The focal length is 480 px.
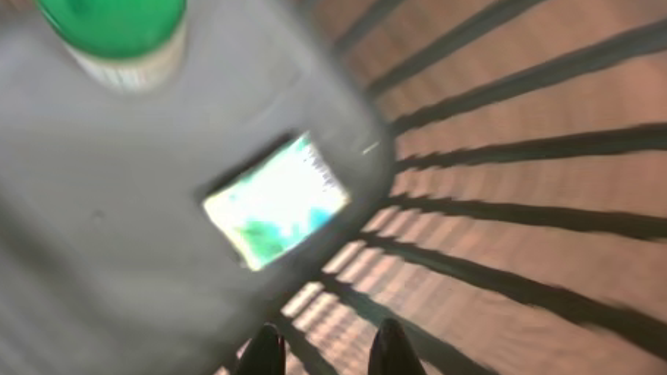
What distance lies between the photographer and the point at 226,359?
303mm

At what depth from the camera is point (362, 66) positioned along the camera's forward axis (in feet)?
0.981

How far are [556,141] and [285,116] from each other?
17.7 centimetres

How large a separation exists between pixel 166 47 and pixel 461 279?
17.5 cm

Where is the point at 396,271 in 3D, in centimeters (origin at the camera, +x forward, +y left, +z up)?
(23.9, -3.1, -4.2)

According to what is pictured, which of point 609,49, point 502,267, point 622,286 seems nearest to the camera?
point 622,286

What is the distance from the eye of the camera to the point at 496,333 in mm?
160

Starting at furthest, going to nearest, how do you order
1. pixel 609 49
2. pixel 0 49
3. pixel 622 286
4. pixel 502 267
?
pixel 0 49, pixel 502 267, pixel 609 49, pixel 622 286

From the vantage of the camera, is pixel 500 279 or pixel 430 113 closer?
pixel 500 279

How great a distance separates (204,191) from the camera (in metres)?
0.306

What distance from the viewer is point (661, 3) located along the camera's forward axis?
0.465 ft

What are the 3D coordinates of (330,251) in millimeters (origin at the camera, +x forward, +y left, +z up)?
(318, 2, -42)

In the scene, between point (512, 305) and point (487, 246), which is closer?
point (512, 305)

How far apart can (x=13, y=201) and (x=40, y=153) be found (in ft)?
0.106

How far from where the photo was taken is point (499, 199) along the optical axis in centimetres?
22.5

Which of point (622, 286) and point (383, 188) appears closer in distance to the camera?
point (622, 286)

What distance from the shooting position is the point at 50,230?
0.280 metres

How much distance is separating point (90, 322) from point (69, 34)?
0.172m

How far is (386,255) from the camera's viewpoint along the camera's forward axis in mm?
260

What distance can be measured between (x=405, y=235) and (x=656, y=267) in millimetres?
136

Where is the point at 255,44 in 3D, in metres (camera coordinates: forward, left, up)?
(0.319, 0.053, 0.097)

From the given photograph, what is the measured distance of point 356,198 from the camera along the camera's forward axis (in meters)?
0.333

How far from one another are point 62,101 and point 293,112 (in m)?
0.145
